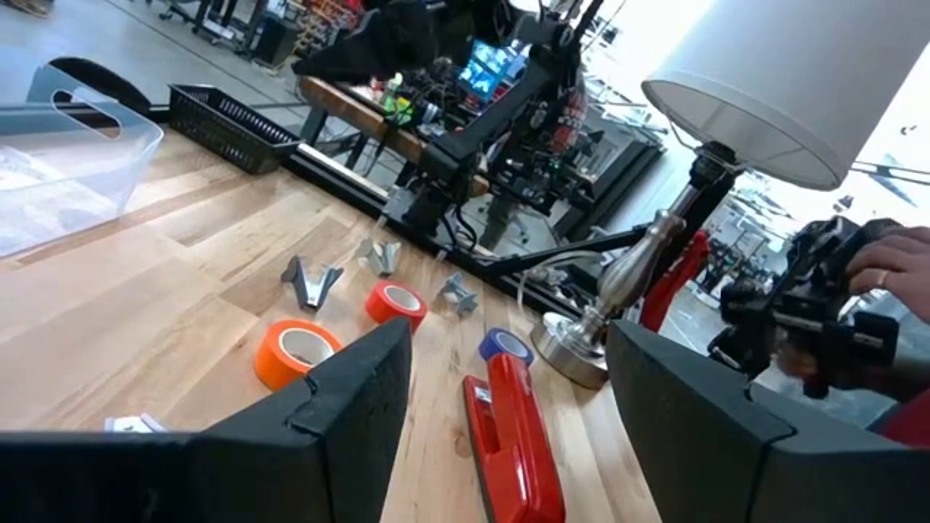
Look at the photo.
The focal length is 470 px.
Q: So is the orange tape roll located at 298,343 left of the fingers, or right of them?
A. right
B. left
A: B.
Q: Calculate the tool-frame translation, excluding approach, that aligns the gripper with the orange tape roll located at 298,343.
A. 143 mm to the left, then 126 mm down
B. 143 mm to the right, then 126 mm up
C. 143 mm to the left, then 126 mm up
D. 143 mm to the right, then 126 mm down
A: A.
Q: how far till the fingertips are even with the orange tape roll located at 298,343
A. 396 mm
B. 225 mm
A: B.
